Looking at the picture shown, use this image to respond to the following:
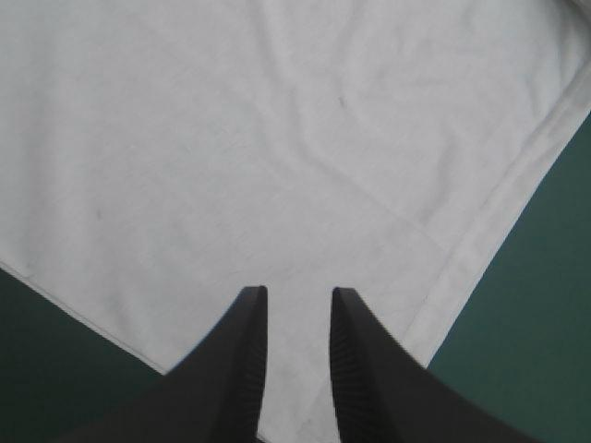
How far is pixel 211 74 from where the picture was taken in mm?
281

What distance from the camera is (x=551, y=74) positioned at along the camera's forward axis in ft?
1.08

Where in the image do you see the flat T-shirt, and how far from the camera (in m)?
(231,138), 0.282 m

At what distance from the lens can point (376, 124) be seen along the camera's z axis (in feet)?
0.99

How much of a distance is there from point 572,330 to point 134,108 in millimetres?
330

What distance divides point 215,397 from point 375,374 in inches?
1.07

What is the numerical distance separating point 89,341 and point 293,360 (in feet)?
0.39

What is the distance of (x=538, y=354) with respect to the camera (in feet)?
1.05

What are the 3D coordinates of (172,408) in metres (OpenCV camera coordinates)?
(-0.018, 0.030, 0.067)

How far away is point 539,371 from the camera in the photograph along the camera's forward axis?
31.9cm

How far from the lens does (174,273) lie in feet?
0.90

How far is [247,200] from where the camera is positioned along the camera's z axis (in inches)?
11.13

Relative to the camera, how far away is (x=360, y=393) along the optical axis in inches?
3.19

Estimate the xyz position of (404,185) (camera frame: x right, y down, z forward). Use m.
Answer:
(0.073, -0.010, 0.304)

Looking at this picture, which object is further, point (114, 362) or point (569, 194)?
point (569, 194)

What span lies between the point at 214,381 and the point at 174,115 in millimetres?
224
